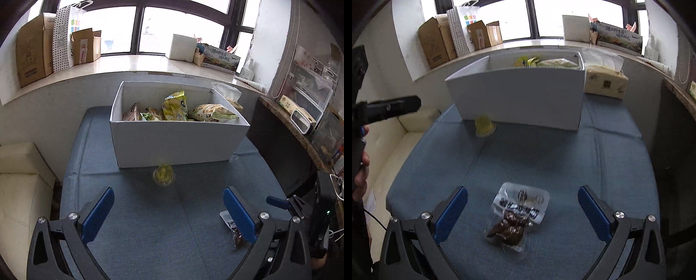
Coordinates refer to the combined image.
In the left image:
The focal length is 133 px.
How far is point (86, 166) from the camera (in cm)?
25.5
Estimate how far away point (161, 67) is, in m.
0.465
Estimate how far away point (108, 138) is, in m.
0.325
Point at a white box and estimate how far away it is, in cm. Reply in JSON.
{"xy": [178, 141], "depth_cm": 24.7}
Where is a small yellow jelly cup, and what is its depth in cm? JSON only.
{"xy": [163, 176], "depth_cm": 24.9}
